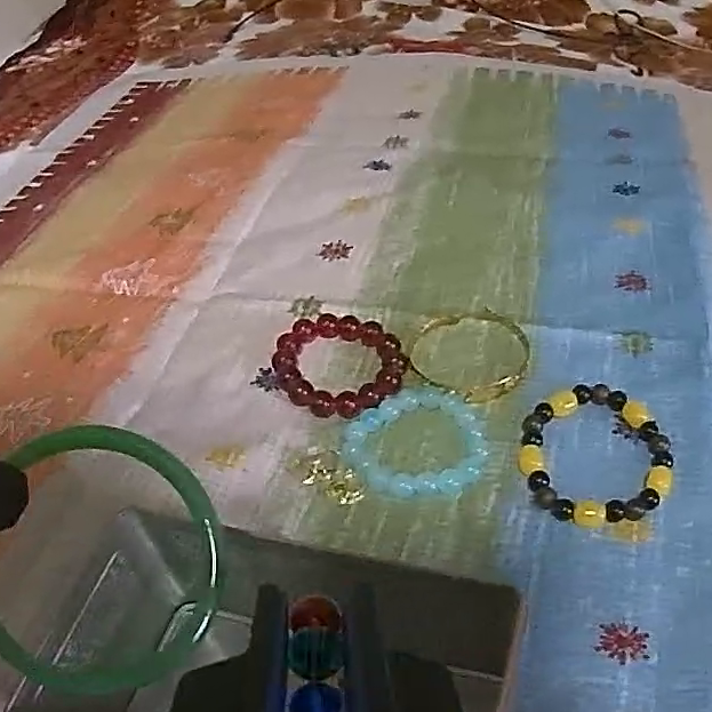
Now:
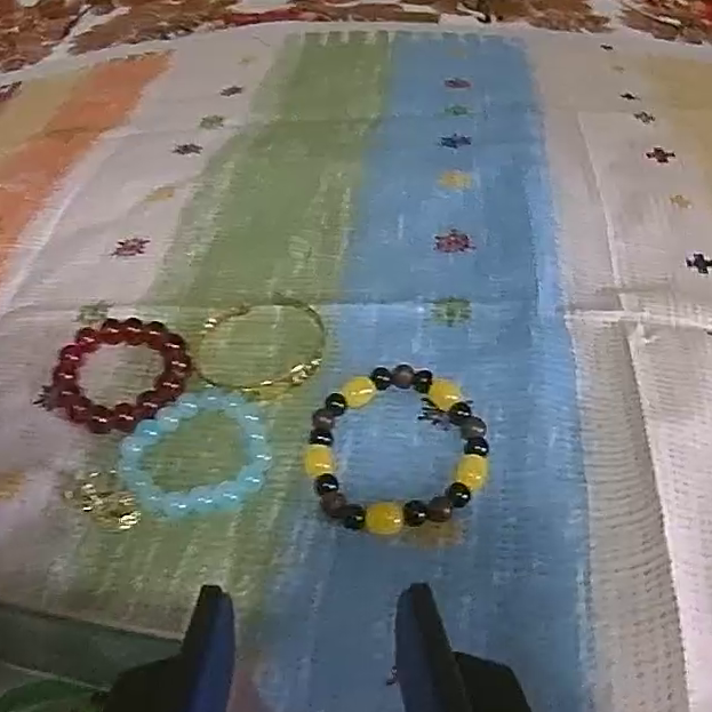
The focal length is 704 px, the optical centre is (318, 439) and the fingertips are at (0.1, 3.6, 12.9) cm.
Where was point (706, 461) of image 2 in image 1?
out of view
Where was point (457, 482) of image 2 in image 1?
[649, 489]
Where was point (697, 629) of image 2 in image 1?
out of view
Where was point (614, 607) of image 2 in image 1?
out of view
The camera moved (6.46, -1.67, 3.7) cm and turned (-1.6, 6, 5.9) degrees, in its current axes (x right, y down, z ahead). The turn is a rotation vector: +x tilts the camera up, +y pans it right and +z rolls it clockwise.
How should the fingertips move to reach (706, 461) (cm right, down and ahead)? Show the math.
In image 1: out of view, so can't triangulate
Depth by eye ≈ 26.1 cm
Right of the camera ≈ 16.2 cm
Down from the camera ≈ 0.9 cm
From the fingertips = (right, down, depth) - fingertips = (16.2, 0.9, 26.1) - (0.1, 3.6, 12.9) = (16.1, -2.7, 13.2) cm
If I closed now, would that point be between the fingertips? no
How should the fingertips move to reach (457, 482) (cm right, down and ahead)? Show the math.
In image 1: (649, 489)
Lens distortion: too large to triangulate
Depth by eye ≈ 26.9 cm
Right of the camera = (x - centre x) · depth / focal length = (457 - 318) · 26.9 / 704 = 5.3 cm
Down from the camera = (y - centre y) · depth / focal length = (482 - 439) · 26.9 / 704 = 1.6 cm
From the fingertips = (right, down, depth) - fingertips = (5.3, 1.6, 26.9) - (0.1, 3.6, 12.9) = (5.2, -2.0, 14.0) cm
If I closed now, would that point be between the fingertips? no
